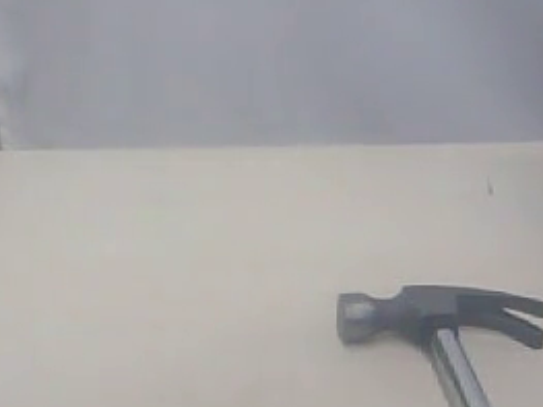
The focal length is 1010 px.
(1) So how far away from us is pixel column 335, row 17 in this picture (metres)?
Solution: 0.787
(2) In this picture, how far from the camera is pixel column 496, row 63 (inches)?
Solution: 31.4
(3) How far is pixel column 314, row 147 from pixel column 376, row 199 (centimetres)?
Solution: 7.8
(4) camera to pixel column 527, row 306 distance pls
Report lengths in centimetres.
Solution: 49.4
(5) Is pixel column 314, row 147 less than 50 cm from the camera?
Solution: No
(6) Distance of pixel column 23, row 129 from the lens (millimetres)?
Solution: 834
